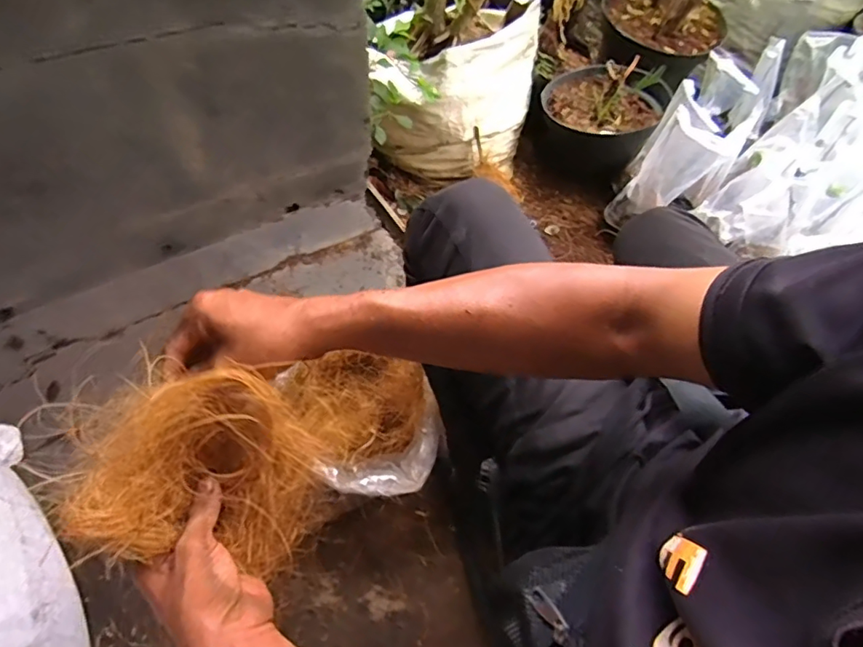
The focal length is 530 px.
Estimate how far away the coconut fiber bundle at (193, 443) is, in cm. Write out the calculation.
Edge pixels: (61, 489), (323, 489)
Physical span ≈ 18.1 cm
Apparent span = 323 - 61 = 262 px
Distance = focal length × physical span / apparent span = 530 × 18.1 / 262 = 36.6 cm
